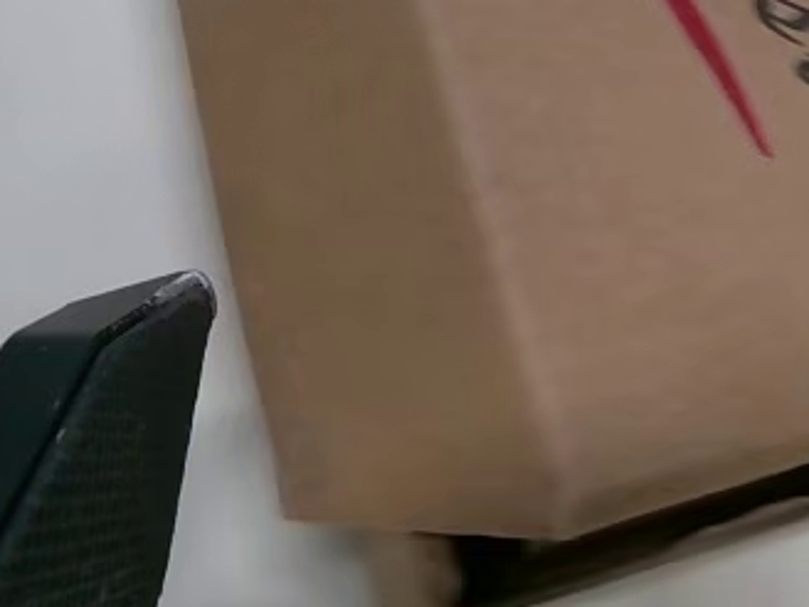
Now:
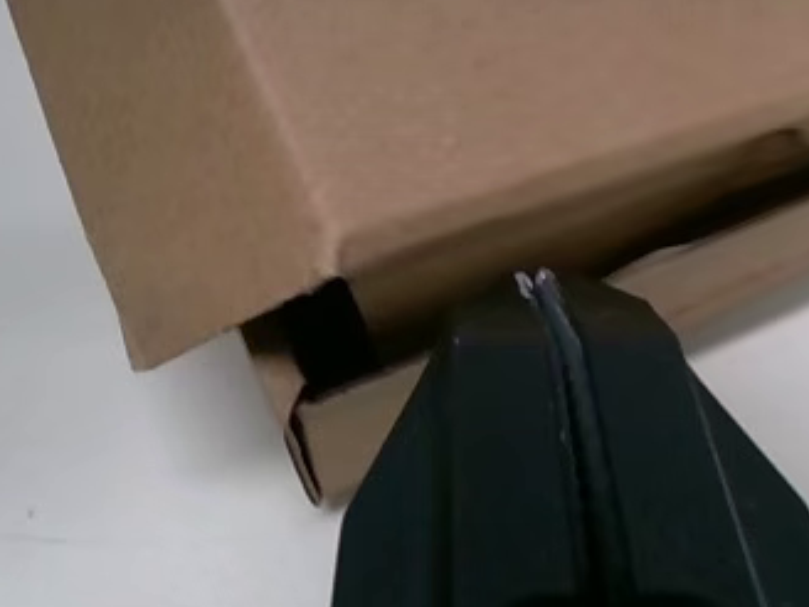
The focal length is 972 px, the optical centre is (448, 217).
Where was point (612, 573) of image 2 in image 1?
on the gripper
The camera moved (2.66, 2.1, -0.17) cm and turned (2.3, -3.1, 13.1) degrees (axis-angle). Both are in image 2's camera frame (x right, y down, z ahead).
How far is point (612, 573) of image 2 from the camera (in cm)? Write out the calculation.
Same point in image 1: it moves with the camera, so can't triangulate
Depth by eye ≈ 6.0 cm
